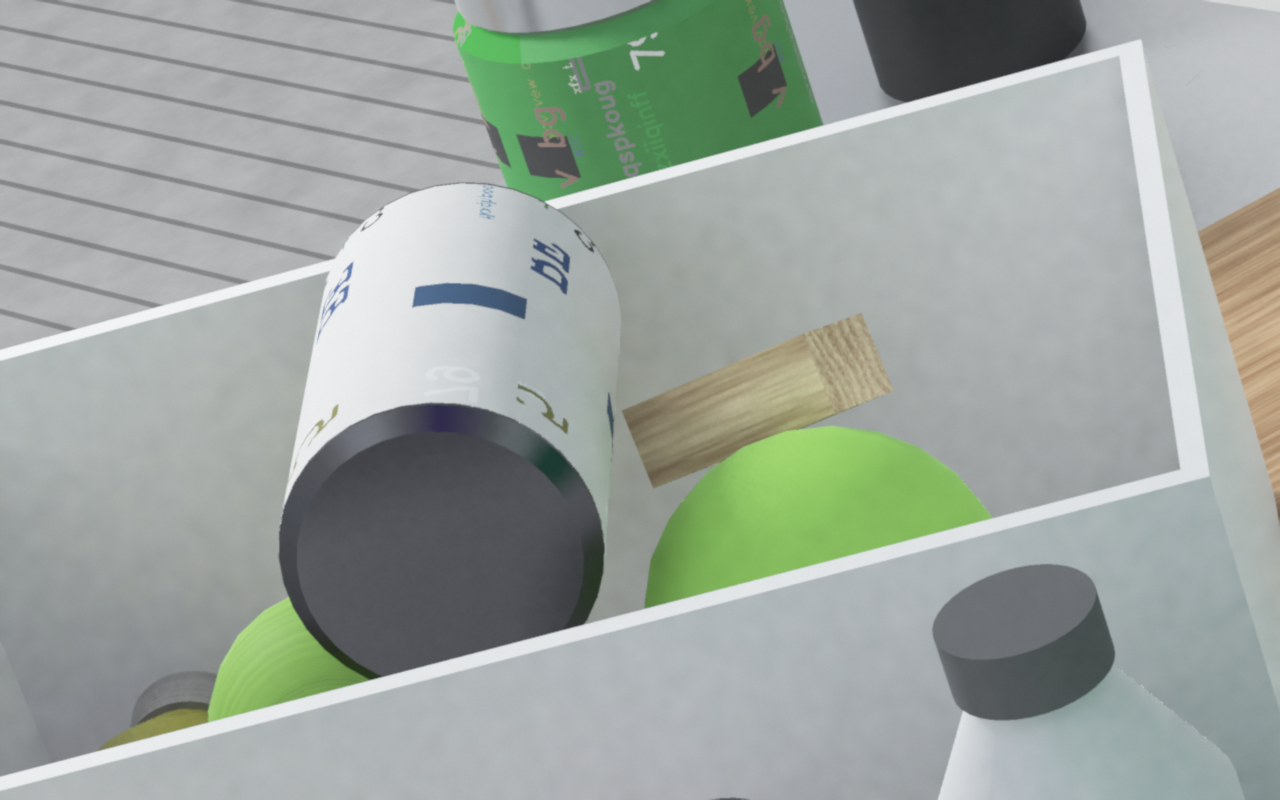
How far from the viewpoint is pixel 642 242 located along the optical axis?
126.3 centimetres

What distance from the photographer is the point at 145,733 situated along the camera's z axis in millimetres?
1244

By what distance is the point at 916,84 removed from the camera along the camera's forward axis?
60.39 inches

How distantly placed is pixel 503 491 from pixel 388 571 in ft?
0.097

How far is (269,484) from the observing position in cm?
129.3

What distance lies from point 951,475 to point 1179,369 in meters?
0.072

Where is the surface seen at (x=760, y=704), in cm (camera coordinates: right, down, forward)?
(2.3, 5.9, 109.2)

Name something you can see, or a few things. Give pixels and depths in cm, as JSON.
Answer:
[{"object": "can", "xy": [454, 433], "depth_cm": 111.7}]

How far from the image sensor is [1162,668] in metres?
1.087

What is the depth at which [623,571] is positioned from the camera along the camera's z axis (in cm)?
130.3

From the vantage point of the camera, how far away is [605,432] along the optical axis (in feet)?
3.819

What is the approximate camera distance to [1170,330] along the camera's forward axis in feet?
3.680

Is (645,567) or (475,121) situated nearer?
(645,567)

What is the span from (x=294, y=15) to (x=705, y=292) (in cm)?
298.7

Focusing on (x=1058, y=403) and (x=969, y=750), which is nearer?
(x=969, y=750)

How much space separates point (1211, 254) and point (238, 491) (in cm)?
26.8

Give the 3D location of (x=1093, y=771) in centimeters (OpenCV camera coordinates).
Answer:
(8.0, 6.5, 98.5)
